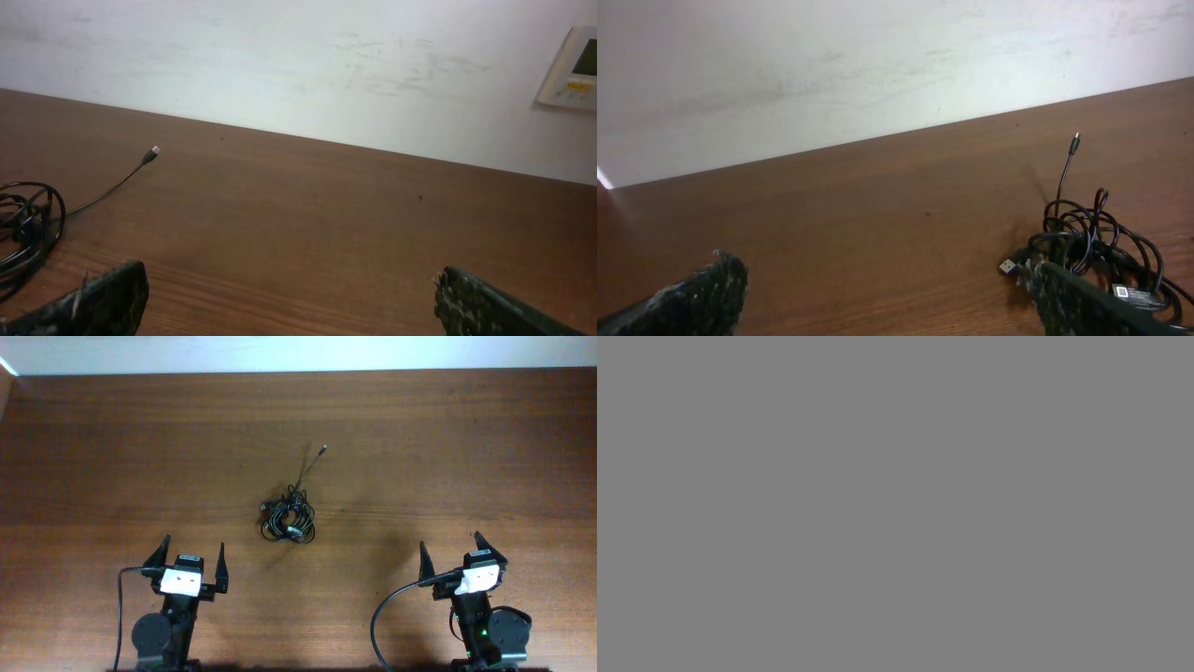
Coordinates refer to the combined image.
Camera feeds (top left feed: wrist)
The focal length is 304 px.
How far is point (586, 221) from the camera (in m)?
0.463
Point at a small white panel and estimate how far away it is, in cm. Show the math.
Position in the image: (571, 67)
Edge pixels: (565, 38), (565, 106)
Apparent size = 106 - 38 = 68 px
Physical size ≈ 11.6 cm
Distance from the camera = focal length × physical size / apparent size = 304 × 11.6 / 68 = 51.9 cm
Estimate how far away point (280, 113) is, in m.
0.624
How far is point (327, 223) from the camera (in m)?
0.391
